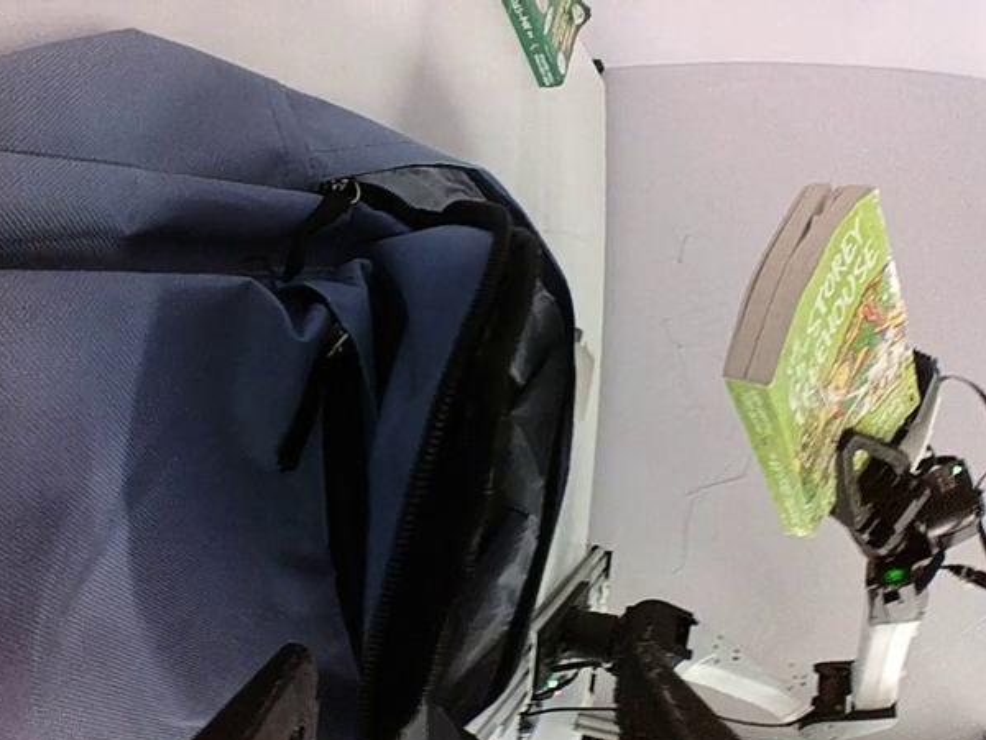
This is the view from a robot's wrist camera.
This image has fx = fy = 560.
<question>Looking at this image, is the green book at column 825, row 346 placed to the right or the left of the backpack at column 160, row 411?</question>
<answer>right</answer>
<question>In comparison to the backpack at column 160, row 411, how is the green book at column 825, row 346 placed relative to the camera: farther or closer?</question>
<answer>farther</answer>
